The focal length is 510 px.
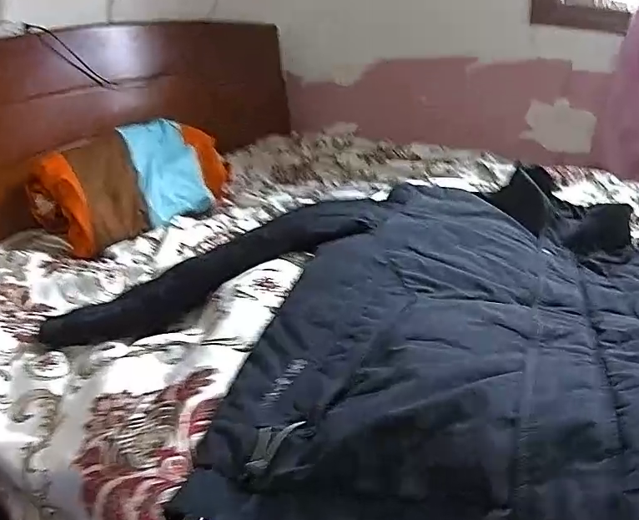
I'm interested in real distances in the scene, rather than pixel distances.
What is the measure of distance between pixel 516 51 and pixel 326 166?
2.273 ft

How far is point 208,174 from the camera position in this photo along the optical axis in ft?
4.154

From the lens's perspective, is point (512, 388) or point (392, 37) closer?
point (512, 388)

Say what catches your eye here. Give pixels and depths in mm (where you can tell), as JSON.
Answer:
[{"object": "wooden headboard", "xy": [22, 106]}, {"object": "floral cover", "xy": [123, 415], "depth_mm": 372}, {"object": "dark navy padded jacket", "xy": [523, 381], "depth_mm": 316}]

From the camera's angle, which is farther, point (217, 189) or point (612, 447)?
point (217, 189)

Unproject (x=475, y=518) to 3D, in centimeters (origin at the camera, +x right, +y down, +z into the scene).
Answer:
(7.9, 13.4, 23.3)

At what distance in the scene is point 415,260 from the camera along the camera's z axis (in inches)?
20.94

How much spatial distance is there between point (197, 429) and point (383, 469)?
0.489 ft

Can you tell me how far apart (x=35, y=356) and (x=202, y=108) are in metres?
1.139

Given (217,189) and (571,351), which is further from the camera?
(217,189)

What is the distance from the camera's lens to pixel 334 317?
1.427 feet

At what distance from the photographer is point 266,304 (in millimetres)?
473

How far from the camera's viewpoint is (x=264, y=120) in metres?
1.792

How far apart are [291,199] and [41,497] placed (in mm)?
981

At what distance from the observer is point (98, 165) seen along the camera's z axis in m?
1.038

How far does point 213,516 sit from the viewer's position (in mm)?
275

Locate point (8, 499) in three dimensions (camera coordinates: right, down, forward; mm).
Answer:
(-311, 197, 387)

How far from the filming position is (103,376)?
0.435m
